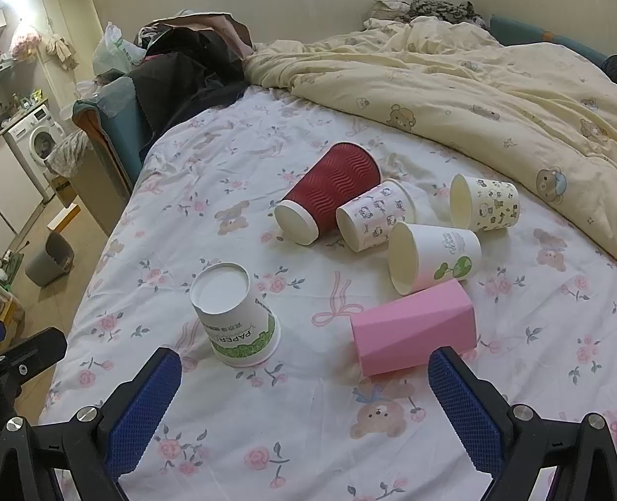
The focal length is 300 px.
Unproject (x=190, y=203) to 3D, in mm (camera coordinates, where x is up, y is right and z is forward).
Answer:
(73, -182, 440)

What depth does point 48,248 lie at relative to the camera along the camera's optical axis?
105.4cm

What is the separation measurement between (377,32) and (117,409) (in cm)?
137.8

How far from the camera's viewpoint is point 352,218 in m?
0.302

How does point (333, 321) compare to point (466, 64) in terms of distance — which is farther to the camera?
point (466, 64)

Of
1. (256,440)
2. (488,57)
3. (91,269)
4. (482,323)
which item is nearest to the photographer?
(256,440)

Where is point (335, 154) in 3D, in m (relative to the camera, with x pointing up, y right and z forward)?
(0.121, 0.034, 0.369)

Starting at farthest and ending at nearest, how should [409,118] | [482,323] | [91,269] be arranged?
[91,269]
[409,118]
[482,323]

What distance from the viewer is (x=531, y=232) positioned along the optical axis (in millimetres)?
300

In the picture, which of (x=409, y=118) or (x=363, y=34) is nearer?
(x=409, y=118)

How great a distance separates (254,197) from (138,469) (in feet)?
1.238

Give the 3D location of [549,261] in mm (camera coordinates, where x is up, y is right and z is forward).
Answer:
(-9, 278, 267)

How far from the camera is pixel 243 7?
109.7 cm

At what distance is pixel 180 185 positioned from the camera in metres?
0.488

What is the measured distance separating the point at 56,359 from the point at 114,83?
65.2 centimetres

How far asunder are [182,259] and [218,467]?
259 millimetres

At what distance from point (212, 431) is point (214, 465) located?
1.24 inches

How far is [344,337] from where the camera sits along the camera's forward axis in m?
0.268

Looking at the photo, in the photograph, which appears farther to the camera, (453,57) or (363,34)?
(363,34)

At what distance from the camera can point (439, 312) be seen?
0.209 metres

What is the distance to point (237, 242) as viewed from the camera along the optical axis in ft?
1.238

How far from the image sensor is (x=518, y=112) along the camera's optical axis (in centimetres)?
41.7

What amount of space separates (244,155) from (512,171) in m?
0.445
